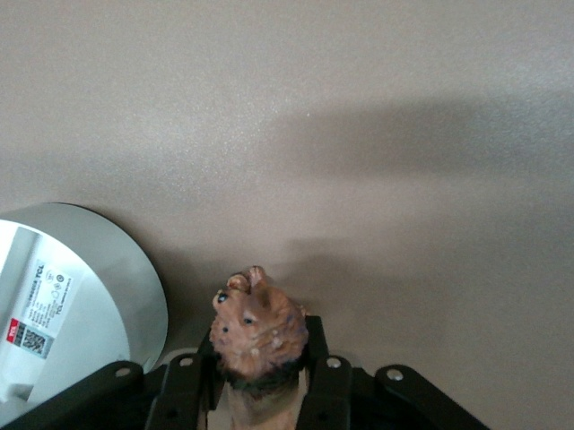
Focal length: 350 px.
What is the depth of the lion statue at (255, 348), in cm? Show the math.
Actual size ≈ 3.1 cm
Edges: (213, 348), (304, 348)
Size in pixels = 304 − 213 = 91 px
Distance = focal length × actual size ÷ size in pixels = 350 × 3.1 ÷ 91 = 11.9 cm
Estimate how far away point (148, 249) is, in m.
0.184
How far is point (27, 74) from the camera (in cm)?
17.1
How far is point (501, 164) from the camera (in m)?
0.153
